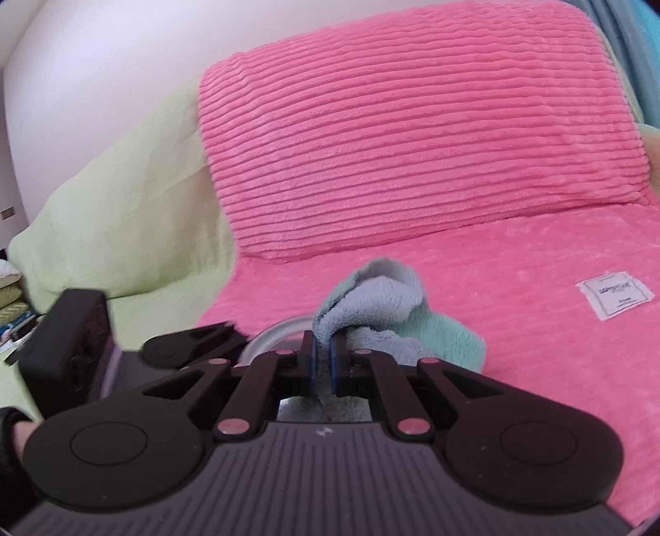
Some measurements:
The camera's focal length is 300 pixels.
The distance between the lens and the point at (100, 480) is 3.9 cm.
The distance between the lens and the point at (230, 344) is 29.7 cm.
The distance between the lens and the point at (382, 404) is 7.3 cm.
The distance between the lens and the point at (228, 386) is 8.7 cm.
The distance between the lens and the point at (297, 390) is 9.9 cm.
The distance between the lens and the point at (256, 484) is 4.6 cm.
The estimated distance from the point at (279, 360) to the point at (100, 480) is 6.8 cm.
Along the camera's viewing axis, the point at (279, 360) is 9.9 cm out.
